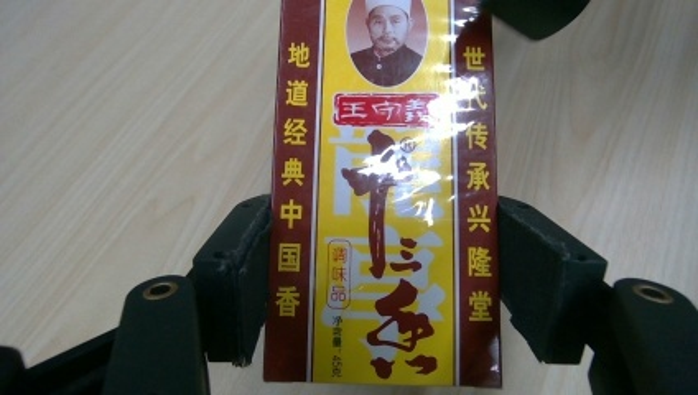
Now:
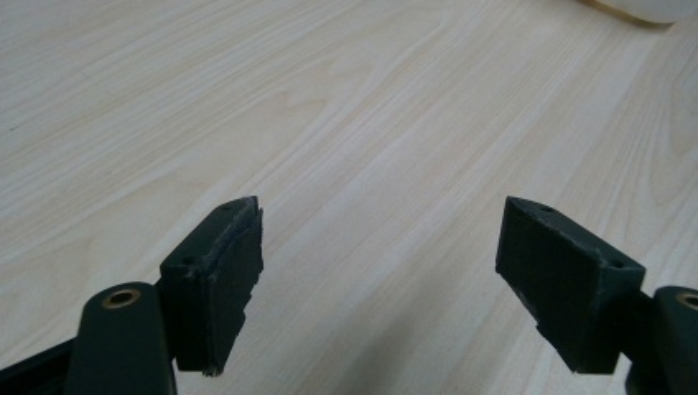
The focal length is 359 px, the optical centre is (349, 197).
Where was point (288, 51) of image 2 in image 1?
[153, 145]
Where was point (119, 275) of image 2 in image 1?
out of view
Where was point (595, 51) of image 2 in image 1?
hidden
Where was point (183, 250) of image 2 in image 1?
on the gripper
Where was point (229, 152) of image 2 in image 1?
[108, 292]
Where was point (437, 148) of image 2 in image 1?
hidden
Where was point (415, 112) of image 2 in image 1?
hidden
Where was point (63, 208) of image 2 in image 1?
out of view
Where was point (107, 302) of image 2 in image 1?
on the gripper
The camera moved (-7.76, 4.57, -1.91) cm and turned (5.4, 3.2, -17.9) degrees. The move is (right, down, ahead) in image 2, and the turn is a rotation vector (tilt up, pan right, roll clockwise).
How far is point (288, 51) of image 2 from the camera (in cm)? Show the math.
In image 1: (153, 145)
Lens distortion: small
With the camera's turn undone = (153, 145) rotated by (-5.4, -3.2, 17.9) degrees = (151, 116)
Parallax in x = 151 - 288 = -137 px
Pixels from centre = 151 - 349 = -198 px
Depth = (focal length · move right - pixels from centre · move ahead) / parallax = (359 · (-7.76) - (-198) · (-1.91)) / (-137) = (-2785.84 - 378.18) / (-137) = -3164.02 / (-137) = 23.1 cm
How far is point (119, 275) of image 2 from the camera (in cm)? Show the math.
In image 1: out of view, so can't triangulate
Depth ≈ 14.7 cm
